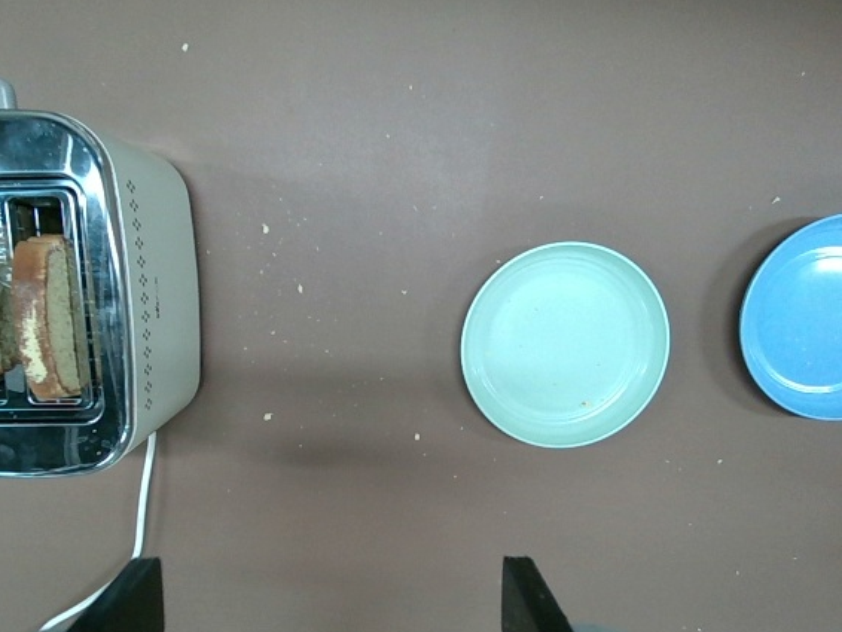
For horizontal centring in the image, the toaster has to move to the right.
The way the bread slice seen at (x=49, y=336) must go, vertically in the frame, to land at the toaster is up.
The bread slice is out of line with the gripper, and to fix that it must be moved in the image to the right.
